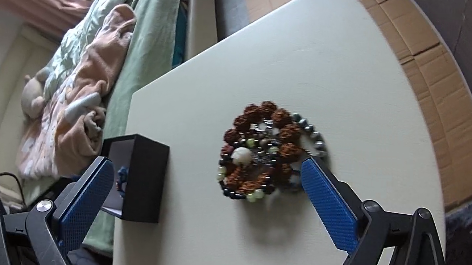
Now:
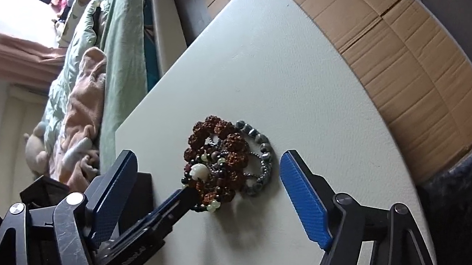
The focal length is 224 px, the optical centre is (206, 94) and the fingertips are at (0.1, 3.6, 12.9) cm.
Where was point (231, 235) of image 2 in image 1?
[257, 230]
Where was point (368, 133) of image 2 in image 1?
[419, 152]
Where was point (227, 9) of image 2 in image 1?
[297, 3]
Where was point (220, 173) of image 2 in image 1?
[272, 163]
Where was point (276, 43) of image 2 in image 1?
[348, 49]
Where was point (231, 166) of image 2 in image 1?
[285, 157]
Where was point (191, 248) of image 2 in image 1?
[205, 237]
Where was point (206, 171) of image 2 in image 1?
[249, 157]
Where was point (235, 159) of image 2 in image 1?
[292, 150]
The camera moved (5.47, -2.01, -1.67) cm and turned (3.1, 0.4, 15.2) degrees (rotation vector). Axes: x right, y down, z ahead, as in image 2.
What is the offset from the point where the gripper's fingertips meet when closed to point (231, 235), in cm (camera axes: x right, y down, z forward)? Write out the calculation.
In image 1: (257, 230)
Lens distortion: too large to triangulate
Estimated depth ≈ 18.7 cm
Right of the camera ≈ 2.4 cm
Down from the camera ≈ 13.8 cm
Offset = (right, down, depth) − fingertips = (2.4, 13.8, 18.7) − (0.1, 3.6, 12.9) = (2.3, 10.2, 5.8) cm
Is that point where the fingertips would close? no
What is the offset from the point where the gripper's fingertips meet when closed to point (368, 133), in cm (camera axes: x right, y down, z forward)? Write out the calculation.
In image 1: (419, 152)
Lens distortion: too large to triangulate
Estimated depth ≈ 12.2 cm
Right of the camera ≈ 11.1 cm
Down from the camera ≈ 2.6 cm
Offset = (right, down, depth) − fingertips = (11.1, 2.6, 12.2) − (0.1, 3.6, 12.9) = (11.0, -1.0, -0.7) cm
Is that point where the fingertips would close? no
